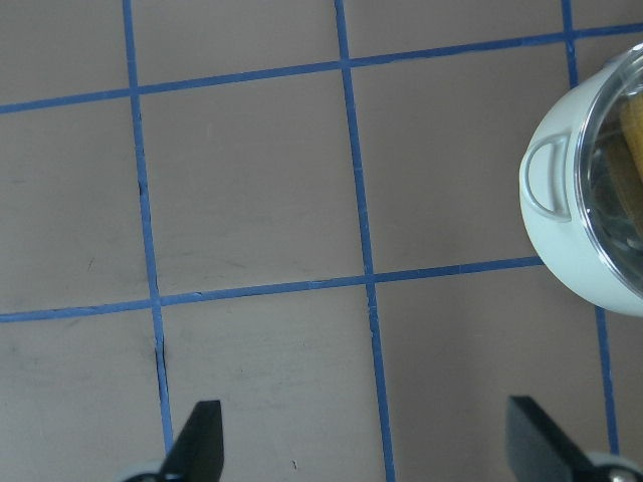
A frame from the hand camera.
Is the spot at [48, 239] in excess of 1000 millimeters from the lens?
No
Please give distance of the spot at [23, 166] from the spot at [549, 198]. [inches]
Roughly 21.7 inches in a straight line.
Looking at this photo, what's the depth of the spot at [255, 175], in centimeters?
It's 51.4 centimeters away.
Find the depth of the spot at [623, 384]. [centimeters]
Approximately 48.9 centimeters.
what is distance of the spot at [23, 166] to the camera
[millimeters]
Its depth is about 527 millimeters.
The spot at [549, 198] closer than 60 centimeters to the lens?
Yes
